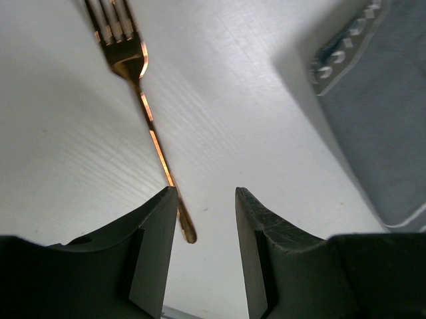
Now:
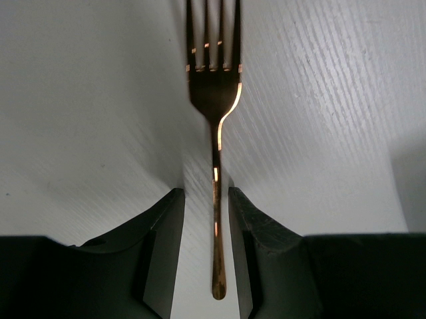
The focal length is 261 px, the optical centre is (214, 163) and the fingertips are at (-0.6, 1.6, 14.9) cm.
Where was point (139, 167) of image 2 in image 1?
[79, 127]
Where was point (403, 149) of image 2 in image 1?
[281, 55]
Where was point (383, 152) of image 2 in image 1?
[265, 58]
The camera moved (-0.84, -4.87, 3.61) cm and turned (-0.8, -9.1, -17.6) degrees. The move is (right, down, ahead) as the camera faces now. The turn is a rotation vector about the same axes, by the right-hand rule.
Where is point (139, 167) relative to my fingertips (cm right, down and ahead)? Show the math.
Match in image 1: (79, 127)
Lens distortion: small
Without the rotation = (79, 127) rotated by (0.8, 9.1, 17.6) degrees = (143, 95)
Parallax in y = 95 - 167 = -72 px
Pixels from centre = 95 - 163 = -68 px
Depth = (focal length * move down - pixels from centre * move ahead) / parallax = (261 * (-4.87) - (-68) * 3.61) / (-72) = (-1271.07 - (-245.48)) / (-72) = -1025.59 / (-72) = 14.2 cm
Right of the camera = (x - centre x) * depth / focal length = (139 - 214) * 14.2 / 261 = -4.1 cm
Down from the camera = (y - centre y) * depth / focal length = (167 - 163) * 14.2 / 261 = 0.2 cm
Offset = (right, down, depth) - fingertips = (-4.1, 0.2, 14.2) - (-0.6, 1.6, 14.9) = (-3.5, -1.4, -0.7) cm
Between the fingers? maybe
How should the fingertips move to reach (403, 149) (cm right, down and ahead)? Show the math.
Match in image 1: (281, 55)
Lens distortion: small
Without the rotation = (281, 55) rotated by (0.8, 9.1, 17.6) degrees = (361, 77)
Parallax in y = 77 - 149 = -72 px
Pixels from centre = 77 - 163 = -86 px
Depth = (focal length * move down - pixels from centre * move ahead) / parallax = (261 * (-4.87) - (-86) * 3.61) / (-72) = (-1271.07 - (-310.46)) / (-72) = -960.61 / (-72) = 13.3 cm
Right of the camera = (x - centre x) * depth / focal length = (403 - 214) * 13.3 / 261 = 9.6 cm
Down from the camera = (y - centre y) * depth / focal length = (149 - 163) * 13.3 / 261 = -0.7 cm
Offset = (right, down, depth) - fingertips = (9.6, -0.7, 13.3) - (-0.6, 1.6, 14.9) = (10.2, -2.3, -1.6) cm
Between the fingers? no
